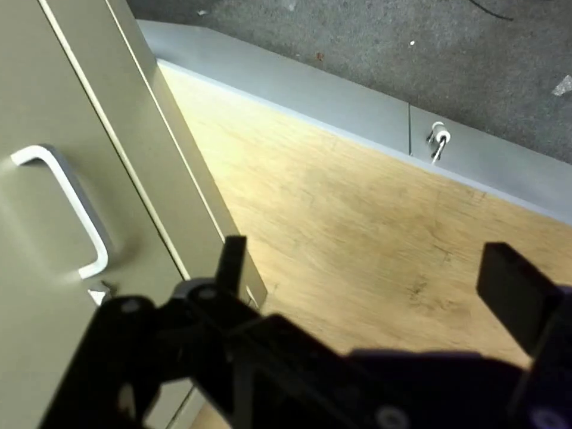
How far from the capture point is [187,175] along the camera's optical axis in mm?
471

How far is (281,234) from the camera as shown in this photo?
513 millimetres

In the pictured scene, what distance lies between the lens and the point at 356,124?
0.658 m

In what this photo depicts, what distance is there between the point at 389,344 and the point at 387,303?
54mm

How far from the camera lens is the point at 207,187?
0.497 m

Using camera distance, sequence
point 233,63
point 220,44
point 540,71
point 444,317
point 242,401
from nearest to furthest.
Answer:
point 242,401, point 444,317, point 233,63, point 220,44, point 540,71

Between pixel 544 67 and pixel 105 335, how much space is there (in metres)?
1.413

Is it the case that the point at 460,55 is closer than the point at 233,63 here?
No

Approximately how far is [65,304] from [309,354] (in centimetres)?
25.2

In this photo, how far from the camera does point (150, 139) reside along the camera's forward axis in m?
0.430

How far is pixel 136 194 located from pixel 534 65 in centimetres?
123.0

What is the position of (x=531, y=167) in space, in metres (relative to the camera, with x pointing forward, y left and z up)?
(0.874, -0.480, 0.092)

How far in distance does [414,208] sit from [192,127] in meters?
0.263

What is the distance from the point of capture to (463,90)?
4.199 feet

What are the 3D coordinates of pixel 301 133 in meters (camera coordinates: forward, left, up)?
(0.472, -0.017, 0.088)

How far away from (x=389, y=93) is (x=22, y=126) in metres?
1.181

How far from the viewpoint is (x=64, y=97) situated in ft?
1.131

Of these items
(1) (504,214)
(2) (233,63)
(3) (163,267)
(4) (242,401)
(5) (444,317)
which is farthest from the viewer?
(2) (233,63)

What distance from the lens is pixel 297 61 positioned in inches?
52.96

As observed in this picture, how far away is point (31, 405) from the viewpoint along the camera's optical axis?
0.247 m

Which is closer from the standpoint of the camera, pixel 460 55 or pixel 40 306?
pixel 40 306

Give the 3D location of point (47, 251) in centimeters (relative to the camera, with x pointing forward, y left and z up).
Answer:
(28.6, 15.9, -2.5)

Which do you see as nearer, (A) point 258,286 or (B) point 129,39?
(B) point 129,39
